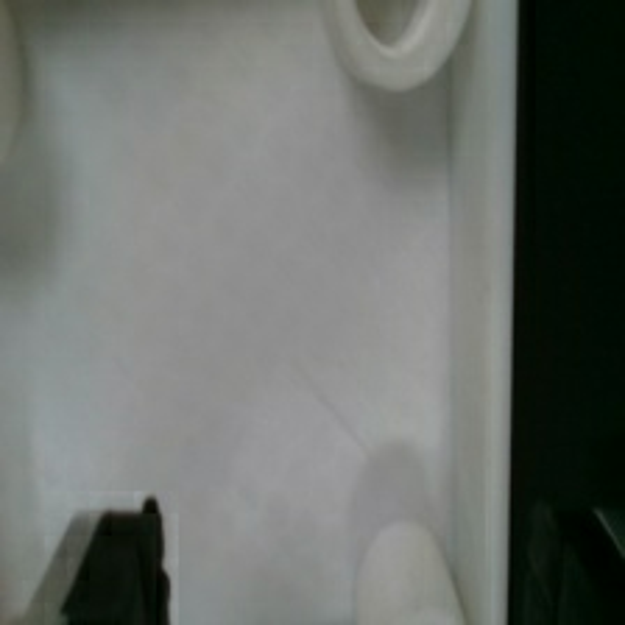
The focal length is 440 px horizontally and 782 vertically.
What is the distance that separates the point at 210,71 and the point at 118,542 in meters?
0.079

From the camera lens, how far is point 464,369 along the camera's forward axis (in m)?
0.136

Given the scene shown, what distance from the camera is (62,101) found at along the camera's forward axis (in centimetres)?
12.3

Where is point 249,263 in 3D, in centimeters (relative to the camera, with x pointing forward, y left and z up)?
(13.5, 2.1, 0.8)

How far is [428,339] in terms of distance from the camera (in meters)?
0.143

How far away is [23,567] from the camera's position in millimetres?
145

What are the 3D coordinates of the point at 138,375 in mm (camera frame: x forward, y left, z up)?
(138, 56, -12)

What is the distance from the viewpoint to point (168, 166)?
0.128 metres

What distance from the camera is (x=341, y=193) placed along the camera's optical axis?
0.133 m

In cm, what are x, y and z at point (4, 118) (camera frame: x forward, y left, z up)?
(11.4, 8.1, 2.8)

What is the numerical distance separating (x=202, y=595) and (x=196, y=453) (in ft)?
0.100

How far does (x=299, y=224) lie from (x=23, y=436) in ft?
0.308

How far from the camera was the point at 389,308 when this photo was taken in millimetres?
140

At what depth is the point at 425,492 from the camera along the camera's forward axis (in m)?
0.152

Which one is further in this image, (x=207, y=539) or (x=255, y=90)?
(x=207, y=539)

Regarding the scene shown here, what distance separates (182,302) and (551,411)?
12.4 centimetres

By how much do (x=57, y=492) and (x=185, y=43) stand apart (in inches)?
3.55

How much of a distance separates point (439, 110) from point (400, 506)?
0.246ft

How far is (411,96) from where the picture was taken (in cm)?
13.0

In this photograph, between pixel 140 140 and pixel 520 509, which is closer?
pixel 140 140
